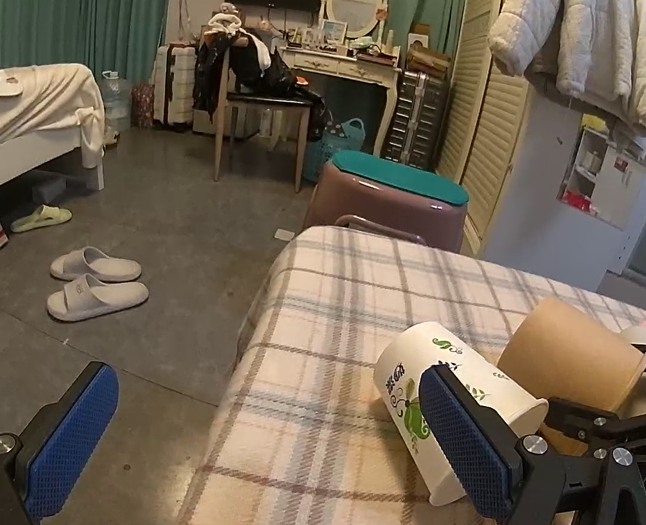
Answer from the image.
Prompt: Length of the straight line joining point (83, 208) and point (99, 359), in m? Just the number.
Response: 0.865

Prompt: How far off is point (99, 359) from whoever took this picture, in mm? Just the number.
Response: 738

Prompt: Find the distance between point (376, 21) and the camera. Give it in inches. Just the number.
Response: 83.8

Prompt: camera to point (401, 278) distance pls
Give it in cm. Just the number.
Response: 33.2

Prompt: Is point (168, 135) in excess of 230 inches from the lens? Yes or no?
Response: no

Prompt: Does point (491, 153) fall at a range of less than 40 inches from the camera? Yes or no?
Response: no

